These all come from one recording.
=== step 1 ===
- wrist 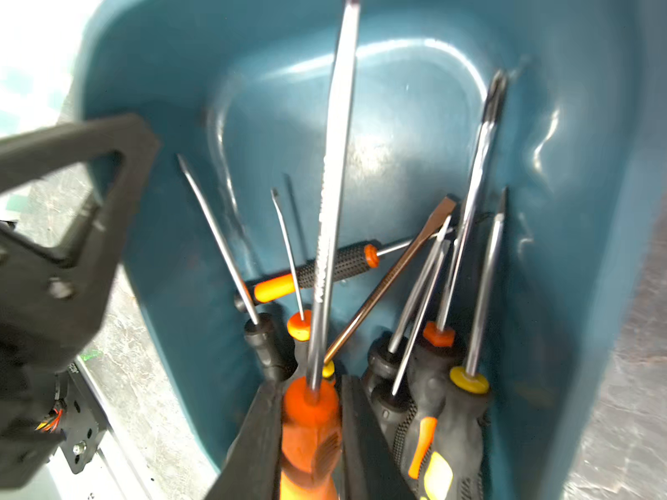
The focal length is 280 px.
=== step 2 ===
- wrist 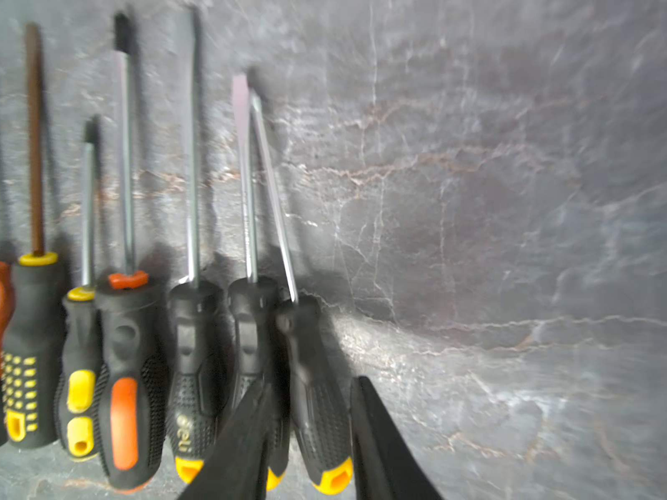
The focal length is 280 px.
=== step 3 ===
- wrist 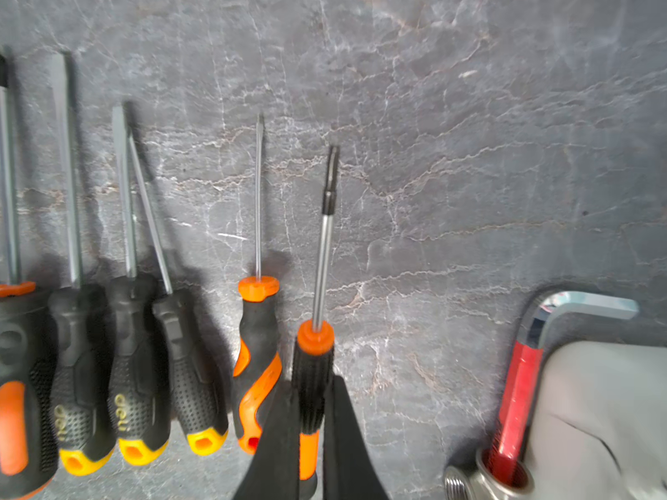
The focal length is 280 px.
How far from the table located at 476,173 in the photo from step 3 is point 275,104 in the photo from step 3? 10cm.
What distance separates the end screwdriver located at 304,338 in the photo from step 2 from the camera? 11cm.
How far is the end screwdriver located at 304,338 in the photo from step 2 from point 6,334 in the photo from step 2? 14cm.
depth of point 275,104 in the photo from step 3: 13cm.
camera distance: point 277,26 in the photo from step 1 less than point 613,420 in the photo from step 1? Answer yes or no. Yes.
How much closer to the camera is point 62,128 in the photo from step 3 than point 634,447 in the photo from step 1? 4cm.
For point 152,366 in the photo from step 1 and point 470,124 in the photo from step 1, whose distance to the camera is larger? Point 152,366 in the photo from step 1.
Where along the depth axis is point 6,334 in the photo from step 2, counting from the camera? 12cm.
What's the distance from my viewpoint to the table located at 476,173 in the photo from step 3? 14cm.
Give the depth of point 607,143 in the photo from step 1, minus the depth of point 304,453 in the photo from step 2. -5cm.
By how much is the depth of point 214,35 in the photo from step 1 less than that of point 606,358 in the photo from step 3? 4cm.
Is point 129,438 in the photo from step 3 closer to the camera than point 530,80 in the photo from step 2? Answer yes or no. No.
